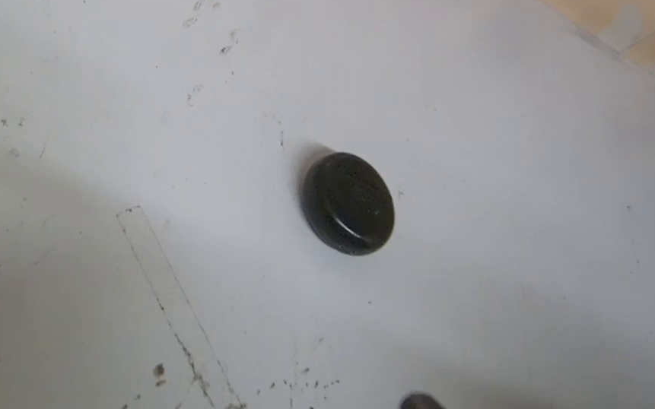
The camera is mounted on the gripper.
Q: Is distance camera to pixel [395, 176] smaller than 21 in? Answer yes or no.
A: yes
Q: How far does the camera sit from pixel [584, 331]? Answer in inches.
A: 15 in
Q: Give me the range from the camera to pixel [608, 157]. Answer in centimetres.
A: 52 cm
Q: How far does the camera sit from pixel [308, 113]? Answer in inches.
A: 12 in
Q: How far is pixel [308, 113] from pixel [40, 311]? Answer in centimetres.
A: 18 cm
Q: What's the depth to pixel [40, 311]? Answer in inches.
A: 6 in
